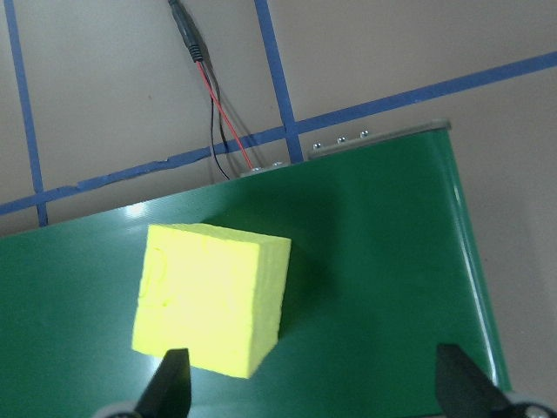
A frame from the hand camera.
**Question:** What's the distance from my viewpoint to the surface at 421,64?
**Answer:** 29.3 cm

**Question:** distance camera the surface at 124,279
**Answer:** 26.3 cm

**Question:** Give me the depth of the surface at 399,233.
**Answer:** 22.6 cm

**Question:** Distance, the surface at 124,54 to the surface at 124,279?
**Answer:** 20.3 cm

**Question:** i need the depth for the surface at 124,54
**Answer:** 35.0 cm

